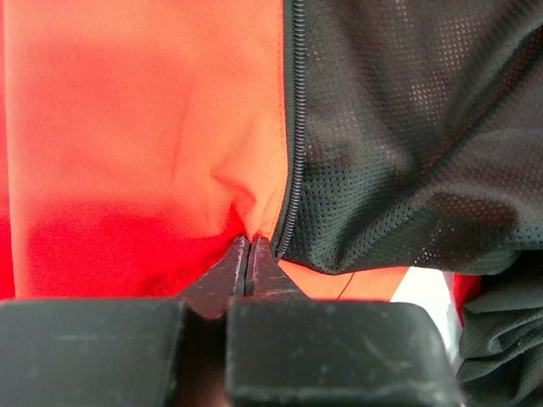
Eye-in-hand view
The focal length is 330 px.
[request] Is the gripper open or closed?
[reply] Closed, or nearly so
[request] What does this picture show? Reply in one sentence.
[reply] A close-up of a dark gripper with its tips together at a red-orange and black mesh fabric item that has a black zipper.
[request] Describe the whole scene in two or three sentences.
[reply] Dark gripper jaws reach up from the bottom of the view, their tips meeting at a piece of fabric. The fabric is smooth and red-orange on the left and black mesh on the right, with a black zipper running between them. More dark, white and red material is visible at the lower right.
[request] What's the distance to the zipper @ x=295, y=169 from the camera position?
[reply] Maybe 15.3 cm.
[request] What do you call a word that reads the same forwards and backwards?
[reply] A palindrome
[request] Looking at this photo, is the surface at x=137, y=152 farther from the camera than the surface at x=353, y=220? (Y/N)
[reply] N
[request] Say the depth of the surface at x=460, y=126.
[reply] The surface at x=460, y=126 sits about 18.5 cm away.
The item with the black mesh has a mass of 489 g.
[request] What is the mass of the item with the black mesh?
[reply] 489 g
